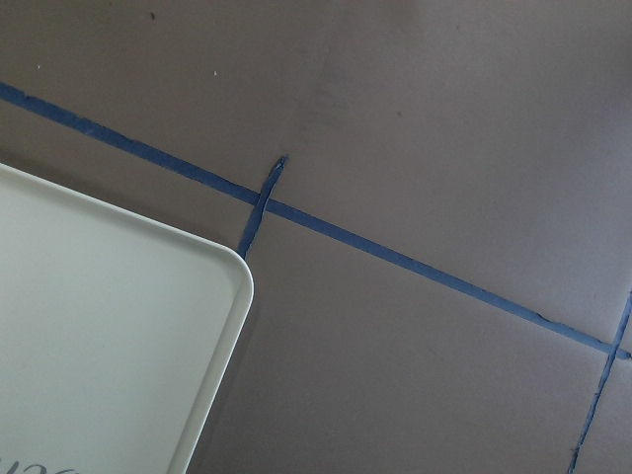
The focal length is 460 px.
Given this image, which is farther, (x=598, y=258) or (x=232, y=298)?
(x=598, y=258)

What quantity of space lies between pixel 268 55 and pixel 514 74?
8.91 inches

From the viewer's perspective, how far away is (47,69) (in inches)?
11.61

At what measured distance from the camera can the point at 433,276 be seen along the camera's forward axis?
1.313 feet

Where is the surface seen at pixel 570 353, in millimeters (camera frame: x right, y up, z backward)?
(254, -114, -459)

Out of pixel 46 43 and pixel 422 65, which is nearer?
pixel 46 43

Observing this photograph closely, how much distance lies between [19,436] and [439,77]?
41.2 centimetres

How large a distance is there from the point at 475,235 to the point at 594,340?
0.187 m

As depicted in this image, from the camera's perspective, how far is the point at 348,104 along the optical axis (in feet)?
1.190

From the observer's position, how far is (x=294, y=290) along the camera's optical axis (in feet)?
1.182

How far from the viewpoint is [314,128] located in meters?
0.356

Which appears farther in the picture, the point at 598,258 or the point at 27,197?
the point at 598,258

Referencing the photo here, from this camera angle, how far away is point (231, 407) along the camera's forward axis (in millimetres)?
350

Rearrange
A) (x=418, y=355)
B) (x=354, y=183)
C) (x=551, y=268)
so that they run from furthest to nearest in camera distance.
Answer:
(x=551, y=268), (x=418, y=355), (x=354, y=183)

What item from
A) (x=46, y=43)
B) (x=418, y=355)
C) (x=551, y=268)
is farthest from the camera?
(x=551, y=268)

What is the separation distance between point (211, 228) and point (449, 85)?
233 millimetres

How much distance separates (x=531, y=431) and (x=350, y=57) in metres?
0.389

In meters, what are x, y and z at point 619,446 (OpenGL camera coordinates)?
(0.327, -0.224, -0.492)

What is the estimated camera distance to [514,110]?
415 millimetres

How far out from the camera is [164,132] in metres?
0.321

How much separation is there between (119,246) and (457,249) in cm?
27.5

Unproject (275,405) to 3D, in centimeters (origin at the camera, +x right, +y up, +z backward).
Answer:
(-3.3, -13.1, -36.2)

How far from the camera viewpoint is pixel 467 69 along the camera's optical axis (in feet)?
1.299
